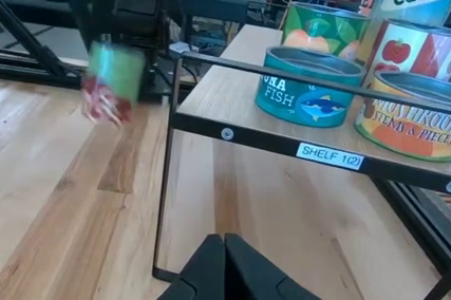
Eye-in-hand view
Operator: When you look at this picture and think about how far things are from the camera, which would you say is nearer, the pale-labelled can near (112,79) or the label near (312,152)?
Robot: the label
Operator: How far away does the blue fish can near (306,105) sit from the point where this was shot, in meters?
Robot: 0.208 meters
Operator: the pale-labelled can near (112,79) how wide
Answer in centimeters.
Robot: 6.2 centimeters
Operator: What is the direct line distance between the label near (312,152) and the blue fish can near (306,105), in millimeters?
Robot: 32 millimeters
